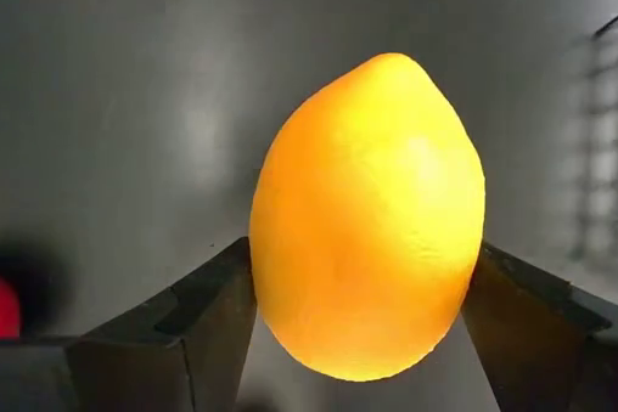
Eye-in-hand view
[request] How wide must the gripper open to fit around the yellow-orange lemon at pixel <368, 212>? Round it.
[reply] Close to 0.05 m.
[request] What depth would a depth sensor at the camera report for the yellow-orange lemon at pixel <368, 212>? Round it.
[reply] The camera is 0.08 m from the yellow-orange lemon at pixel <368, 212>.
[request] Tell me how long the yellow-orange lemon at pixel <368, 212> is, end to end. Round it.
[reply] That's around 0.07 m.
